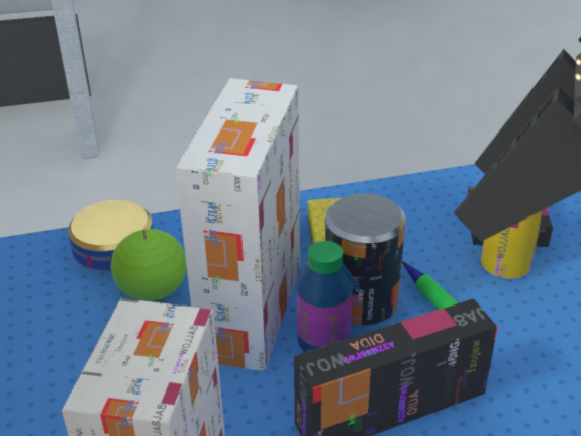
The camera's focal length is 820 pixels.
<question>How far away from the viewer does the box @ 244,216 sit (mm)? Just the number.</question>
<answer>648</answer>
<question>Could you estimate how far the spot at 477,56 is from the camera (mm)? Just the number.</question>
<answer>2828</answer>
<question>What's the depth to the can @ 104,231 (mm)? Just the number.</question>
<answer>863</answer>
